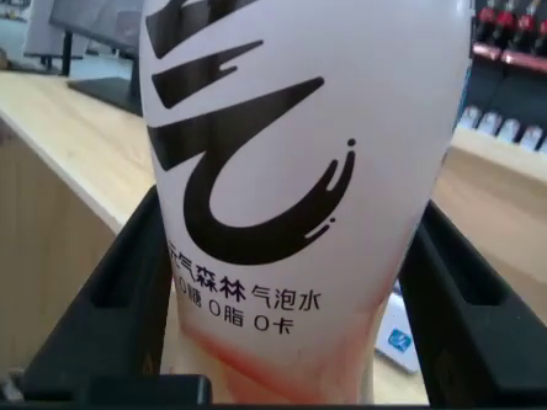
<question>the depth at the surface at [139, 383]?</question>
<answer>approximately 6 centimeters</answer>
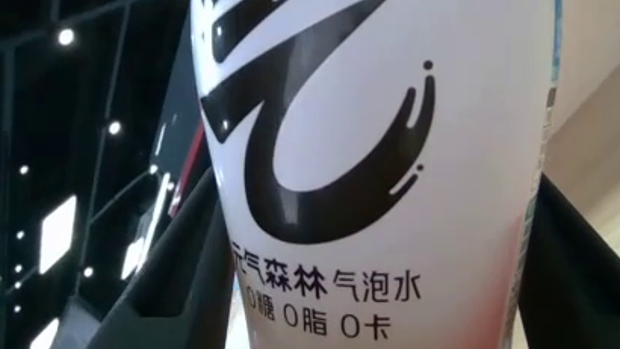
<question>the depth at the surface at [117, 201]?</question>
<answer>approximately 455 centimeters</answer>
